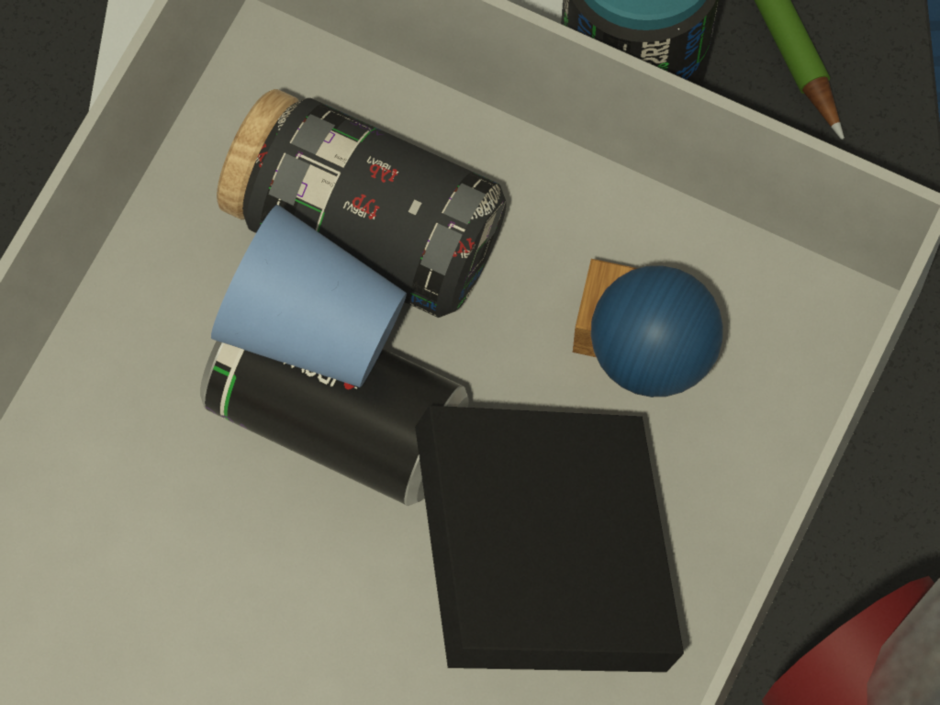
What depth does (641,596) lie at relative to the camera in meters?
1.465

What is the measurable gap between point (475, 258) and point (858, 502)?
0.759ft

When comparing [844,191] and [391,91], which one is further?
[391,91]

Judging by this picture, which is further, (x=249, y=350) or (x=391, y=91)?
(x=391, y=91)

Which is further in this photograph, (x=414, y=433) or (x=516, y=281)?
(x=516, y=281)

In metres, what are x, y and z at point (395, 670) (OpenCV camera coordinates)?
(-0.037, 0.158, 1.525)

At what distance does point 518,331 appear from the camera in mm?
1589

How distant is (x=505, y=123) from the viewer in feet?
5.350

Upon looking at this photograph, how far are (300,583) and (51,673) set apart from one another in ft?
0.431

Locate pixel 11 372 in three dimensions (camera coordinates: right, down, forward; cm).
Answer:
(-23.2, 1.0, 155.2)

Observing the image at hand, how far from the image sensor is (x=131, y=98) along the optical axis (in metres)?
1.540

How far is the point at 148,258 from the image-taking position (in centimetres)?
160.2

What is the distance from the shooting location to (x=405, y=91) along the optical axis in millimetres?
1637

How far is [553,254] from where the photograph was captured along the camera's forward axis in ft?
5.263

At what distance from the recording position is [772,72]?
5.399 ft

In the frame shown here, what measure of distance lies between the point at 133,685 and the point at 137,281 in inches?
8.52

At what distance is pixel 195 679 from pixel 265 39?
35.4 centimetres

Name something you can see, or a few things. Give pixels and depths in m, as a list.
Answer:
- cup [307,303]: 1.460 m
- jar [365,196]: 1.535 m
